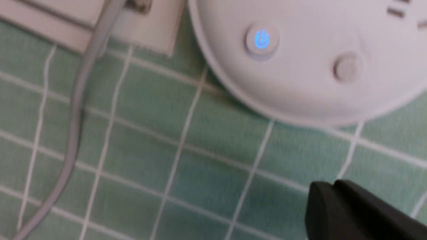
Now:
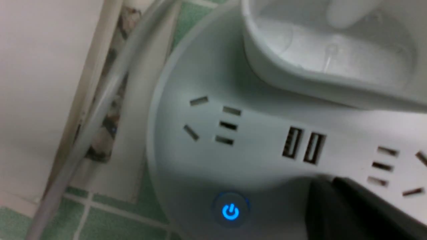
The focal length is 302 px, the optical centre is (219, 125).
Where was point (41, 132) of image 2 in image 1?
out of view
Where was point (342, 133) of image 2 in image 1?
out of view
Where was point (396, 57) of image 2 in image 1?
out of view
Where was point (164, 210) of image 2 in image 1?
[202, 44]
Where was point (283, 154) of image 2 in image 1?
out of view
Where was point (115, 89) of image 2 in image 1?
out of view
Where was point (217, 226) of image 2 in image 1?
[249, 57]
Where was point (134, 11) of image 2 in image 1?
out of view
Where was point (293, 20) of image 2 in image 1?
out of view
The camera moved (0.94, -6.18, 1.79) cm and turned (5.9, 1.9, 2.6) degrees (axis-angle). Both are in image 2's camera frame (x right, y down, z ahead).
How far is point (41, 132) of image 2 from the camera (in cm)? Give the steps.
Same point in image 1: out of view, so can't triangulate
Depth ≈ 12.6 cm
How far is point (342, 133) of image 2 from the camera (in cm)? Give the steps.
Same point in image 1: out of view, so can't triangulate
Depth ≈ 12.1 cm
